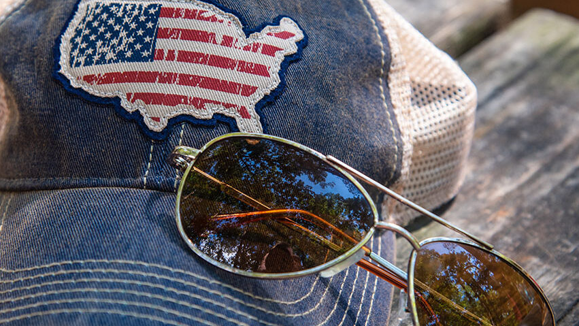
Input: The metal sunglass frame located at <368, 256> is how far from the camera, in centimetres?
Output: 28.4 cm
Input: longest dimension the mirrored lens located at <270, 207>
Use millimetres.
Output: 61 mm
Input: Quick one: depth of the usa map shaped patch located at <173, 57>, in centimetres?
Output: 29.5 cm
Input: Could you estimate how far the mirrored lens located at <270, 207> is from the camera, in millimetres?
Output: 286 mm
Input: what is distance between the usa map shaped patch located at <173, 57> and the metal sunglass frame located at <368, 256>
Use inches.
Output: 3.5 in
